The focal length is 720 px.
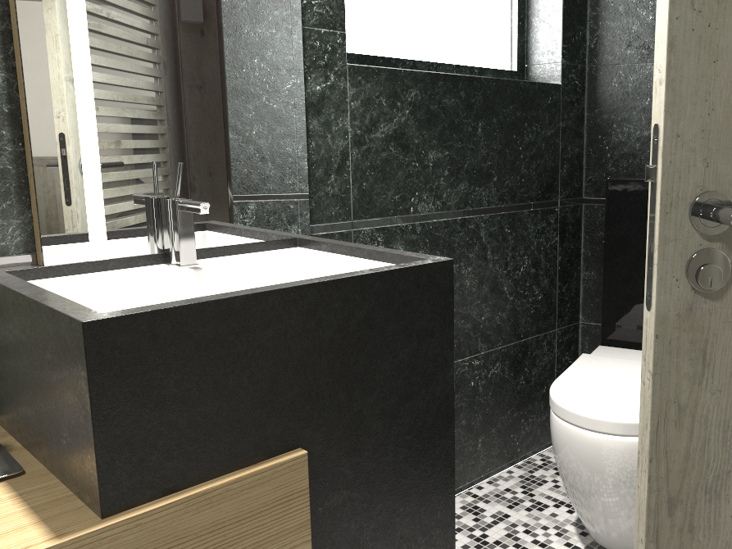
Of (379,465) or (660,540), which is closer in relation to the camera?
(660,540)

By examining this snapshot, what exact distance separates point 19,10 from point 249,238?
708 mm

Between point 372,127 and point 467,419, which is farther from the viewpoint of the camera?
point 467,419

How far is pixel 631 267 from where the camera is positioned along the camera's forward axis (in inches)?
105

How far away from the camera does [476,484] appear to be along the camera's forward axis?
9.07ft

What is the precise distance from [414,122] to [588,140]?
98 centimetres

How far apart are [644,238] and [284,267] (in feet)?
4.81

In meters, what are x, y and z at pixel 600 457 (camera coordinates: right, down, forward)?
(0.67, 0.53, 1.99)

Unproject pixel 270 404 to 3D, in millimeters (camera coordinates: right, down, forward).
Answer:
(-174, 243, 1386)

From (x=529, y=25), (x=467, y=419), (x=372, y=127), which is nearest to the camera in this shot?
(x=372, y=127)

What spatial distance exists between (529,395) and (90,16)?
2.06 meters

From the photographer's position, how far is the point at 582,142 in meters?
2.92

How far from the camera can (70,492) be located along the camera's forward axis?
132 centimetres

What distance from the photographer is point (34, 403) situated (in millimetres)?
1425

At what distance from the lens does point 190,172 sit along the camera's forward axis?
6.05ft

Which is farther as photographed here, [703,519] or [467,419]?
[467,419]

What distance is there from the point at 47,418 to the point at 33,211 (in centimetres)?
52

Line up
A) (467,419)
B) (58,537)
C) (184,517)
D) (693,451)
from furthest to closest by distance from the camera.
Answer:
1. (467,419)
2. (184,517)
3. (58,537)
4. (693,451)

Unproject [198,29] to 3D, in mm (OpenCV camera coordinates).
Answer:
(-397, -592, 1809)

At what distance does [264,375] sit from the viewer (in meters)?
1.37

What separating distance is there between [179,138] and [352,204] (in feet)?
1.92

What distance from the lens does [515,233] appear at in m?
2.72

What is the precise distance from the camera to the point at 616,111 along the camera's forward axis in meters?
2.84
